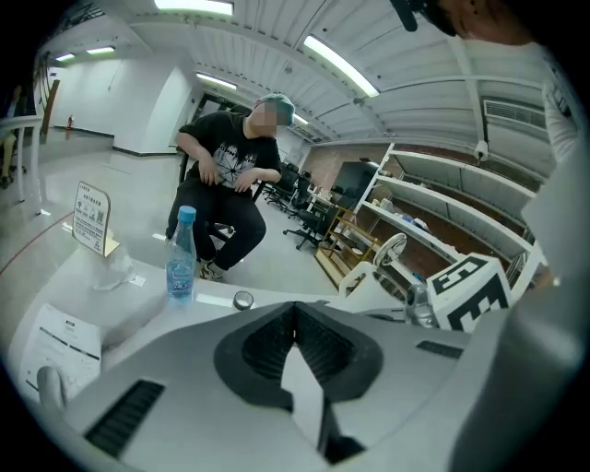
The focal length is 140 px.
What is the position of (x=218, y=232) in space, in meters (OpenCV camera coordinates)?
(-0.620, -0.021, 1.076)

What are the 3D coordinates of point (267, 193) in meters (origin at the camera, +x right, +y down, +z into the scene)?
(-0.822, -1.397, 4.444)

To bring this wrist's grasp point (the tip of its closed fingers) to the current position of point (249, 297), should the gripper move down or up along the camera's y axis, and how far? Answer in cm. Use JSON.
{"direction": "down", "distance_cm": 12.4}

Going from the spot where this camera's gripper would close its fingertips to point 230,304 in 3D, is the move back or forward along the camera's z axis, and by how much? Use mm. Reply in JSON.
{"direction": "forward", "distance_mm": 227}

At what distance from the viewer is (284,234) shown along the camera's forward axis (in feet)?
7.146

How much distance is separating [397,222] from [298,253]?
1.271m

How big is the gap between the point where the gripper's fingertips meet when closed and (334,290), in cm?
149.8

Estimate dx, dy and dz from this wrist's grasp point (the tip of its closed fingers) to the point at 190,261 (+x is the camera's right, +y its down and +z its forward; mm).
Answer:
(-209, -2, 125)

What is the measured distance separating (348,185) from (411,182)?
1.092m

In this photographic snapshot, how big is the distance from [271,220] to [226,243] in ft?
5.620

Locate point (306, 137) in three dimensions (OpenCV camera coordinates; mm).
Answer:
(519, -3667, 4582)

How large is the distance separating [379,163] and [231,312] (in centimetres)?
321.3

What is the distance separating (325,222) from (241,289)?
1.663 m

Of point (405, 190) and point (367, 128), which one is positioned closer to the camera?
point (405, 190)

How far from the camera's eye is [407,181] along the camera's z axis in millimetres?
1808

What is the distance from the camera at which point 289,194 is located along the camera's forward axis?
3465 mm

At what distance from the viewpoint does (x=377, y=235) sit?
2105 mm

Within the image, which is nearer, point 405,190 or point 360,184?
point 405,190

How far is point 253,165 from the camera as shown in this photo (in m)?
0.796

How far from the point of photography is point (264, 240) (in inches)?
67.41

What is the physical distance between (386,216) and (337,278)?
951 millimetres

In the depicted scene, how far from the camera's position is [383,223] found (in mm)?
2064

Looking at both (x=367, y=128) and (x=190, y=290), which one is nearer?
(x=190, y=290)

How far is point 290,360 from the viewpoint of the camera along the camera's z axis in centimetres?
28.4

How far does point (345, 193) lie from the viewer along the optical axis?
2.108m

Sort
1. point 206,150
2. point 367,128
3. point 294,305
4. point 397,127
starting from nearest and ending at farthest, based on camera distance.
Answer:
point 294,305, point 206,150, point 397,127, point 367,128

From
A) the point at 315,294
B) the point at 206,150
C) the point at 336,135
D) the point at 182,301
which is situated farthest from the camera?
the point at 336,135
